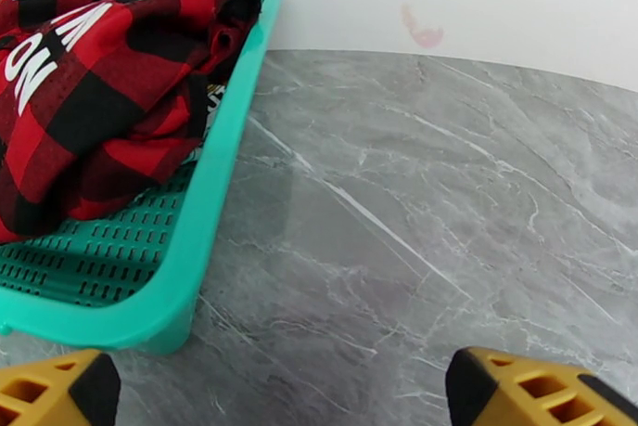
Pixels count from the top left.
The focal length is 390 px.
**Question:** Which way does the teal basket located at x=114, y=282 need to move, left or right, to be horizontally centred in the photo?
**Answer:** right

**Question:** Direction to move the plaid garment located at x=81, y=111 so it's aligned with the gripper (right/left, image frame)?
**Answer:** right

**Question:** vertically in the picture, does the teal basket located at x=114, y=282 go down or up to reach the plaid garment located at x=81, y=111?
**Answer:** up

